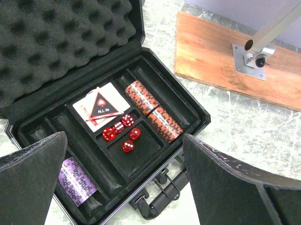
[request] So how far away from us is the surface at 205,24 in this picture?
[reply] 60.6 cm.
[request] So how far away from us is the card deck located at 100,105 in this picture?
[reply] 36.3 cm.
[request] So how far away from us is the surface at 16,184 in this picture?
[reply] 8.1 cm.
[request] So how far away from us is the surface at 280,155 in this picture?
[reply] 52.1 cm.
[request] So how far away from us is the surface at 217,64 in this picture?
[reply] 55.5 cm.
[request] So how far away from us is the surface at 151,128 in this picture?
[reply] 40.2 cm.
